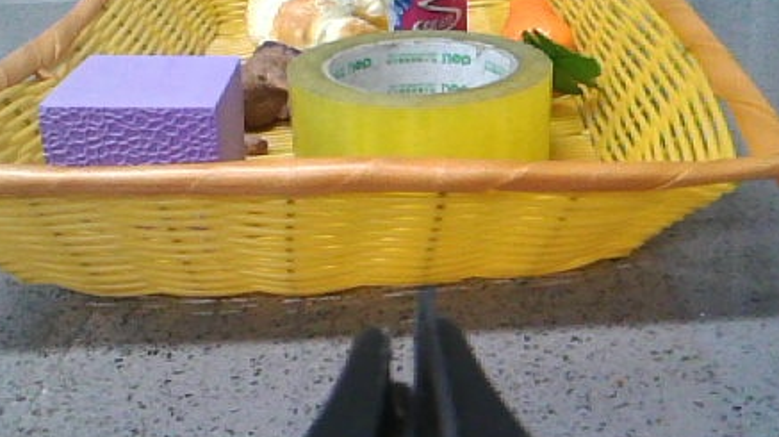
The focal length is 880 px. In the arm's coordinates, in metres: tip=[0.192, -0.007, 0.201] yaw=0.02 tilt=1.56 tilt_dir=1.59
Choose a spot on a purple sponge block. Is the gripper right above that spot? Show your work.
Purple sponge block: pixel (141, 111)
Spot straight below the gripper: below the picture
Error right in the picture ≈ -0.092 m
Error up in the picture ≈ 0.186 m
Picture right, in the arm's axes = (cos(yaw), sin(yaw)) = (cos(0.02), sin(0.02)) = (1.000, 0.020)
Picture up, in the arm's axes = (-sin(yaw), cos(yaw)) = (-0.020, 1.000)
Move = error right * picture right + error up * picture up = -0.092 * (1.000, 0.020) + 0.186 * (-0.020, 1.000) = (-0.096, 0.184) m
Target = tip + move = (0.192, -0.007) + (-0.096, 0.184) = (0.096, 0.177) m
Distance to move = sqrt((-0.096)^2 + 0.184^2) = 0.208 m
Lined up (within 0.02 m)? 0.208 >= 0.02, so no
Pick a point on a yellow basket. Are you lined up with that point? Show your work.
Yellow basket: pixel (330, 216)
Spot straight below the gripper: below the picture
Error right in the picture ≈ -0.027 m
Error up in the picture ≈ 0.146 m
Picture right, in the arm's axes = (cos(yaw), sin(yaw)) = (cos(0.02), sin(0.02)) = (1.000, 0.020)
Picture up, in the arm's axes = (-sin(yaw), cos(yaw)) = (-0.020, 1.000)
Move = error right * picture right + error up * picture up = -0.027 * (1.000, 0.020) + 0.146 * (-0.020, 1.000) = (-0.030, 0.145) m
Target = tip + move = (0.192, -0.007) + (-0.030, 0.145) = (0.162, 0.138) m
Distance to move = sqrt((-0.030)^2 + 0.145^2) = 0.148 m
Lined up (within 0.02 m)? 0.148 >= 0.02, so no
